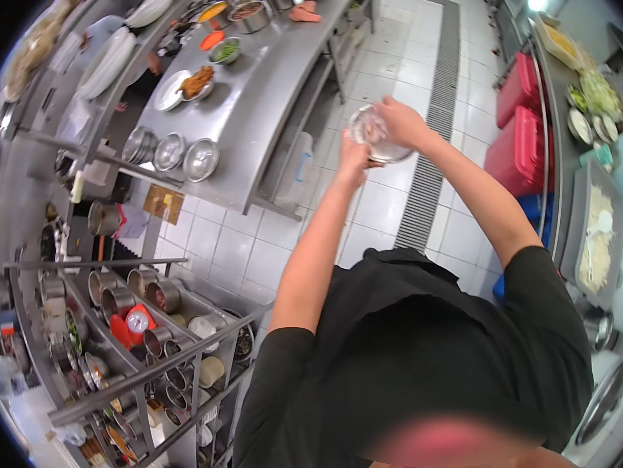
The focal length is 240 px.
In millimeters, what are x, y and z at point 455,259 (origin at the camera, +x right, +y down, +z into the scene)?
(936, 163, 1353)

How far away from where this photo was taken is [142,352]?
2.460 feet

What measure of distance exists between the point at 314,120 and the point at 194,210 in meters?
1.243

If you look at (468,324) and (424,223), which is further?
(424,223)

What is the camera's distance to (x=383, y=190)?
149.8 cm

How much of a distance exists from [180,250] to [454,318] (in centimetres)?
206.4

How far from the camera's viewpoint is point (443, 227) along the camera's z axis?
141.0 centimetres

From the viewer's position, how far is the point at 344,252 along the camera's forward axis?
5.063 feet

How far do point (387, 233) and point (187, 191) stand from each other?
3.912 ft

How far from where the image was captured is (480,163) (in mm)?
1328

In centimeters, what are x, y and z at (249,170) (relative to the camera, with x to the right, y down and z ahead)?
(-21.5, -21.8, 78.5)

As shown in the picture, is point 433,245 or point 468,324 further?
point 433,245

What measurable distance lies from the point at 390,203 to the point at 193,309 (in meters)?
1.360

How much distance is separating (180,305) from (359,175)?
1.239 meters

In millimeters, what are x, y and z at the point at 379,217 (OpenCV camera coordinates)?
(439, -108, 1519)

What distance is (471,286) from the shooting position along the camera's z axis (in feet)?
4.035

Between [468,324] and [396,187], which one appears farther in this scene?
[396,187]

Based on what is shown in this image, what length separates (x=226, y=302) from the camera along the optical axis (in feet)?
4.852

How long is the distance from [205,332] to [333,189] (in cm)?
108.5

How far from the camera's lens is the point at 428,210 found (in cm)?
144.4

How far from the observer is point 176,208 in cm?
189.3
